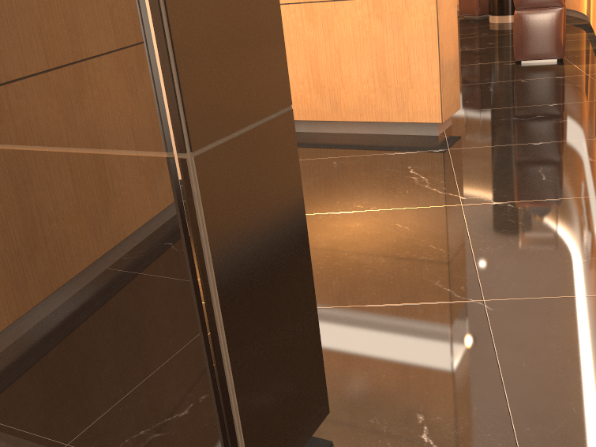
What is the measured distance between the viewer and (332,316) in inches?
102

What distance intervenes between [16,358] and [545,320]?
6.22ft

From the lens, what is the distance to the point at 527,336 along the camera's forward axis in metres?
2.31

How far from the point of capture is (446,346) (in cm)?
232

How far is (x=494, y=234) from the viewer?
10.2 ft

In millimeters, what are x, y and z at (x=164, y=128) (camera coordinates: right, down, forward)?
(-247, -177, 1311)

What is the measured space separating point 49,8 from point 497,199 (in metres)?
2.85

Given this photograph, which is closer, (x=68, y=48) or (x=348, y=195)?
(x=68, y=48)

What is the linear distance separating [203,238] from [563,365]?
1306mm

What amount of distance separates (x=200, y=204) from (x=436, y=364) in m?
1.16

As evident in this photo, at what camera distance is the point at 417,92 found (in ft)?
15.2

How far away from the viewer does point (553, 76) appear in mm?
6107

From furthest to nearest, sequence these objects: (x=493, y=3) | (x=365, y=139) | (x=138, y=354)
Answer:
1. (x=493, y=3)
2. (x=365, y=139)
3. (x=138, y=354)

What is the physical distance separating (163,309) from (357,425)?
0.90 meters

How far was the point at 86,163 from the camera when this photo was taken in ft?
3.59

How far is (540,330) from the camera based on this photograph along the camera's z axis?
2334 millimetres

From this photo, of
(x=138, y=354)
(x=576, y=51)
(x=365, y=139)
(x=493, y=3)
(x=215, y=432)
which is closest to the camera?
(x=138, y=354)

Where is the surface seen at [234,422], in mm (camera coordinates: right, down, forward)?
(-140, 445, 1579)

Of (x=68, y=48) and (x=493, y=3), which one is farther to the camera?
(x=493, y=3)

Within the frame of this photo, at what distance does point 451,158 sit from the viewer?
4.22m

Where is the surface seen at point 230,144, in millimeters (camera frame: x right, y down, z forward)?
(-140, -163, 1456)

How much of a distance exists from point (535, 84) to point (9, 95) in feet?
18.4

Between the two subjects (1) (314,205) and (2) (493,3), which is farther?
(2) (493,3)
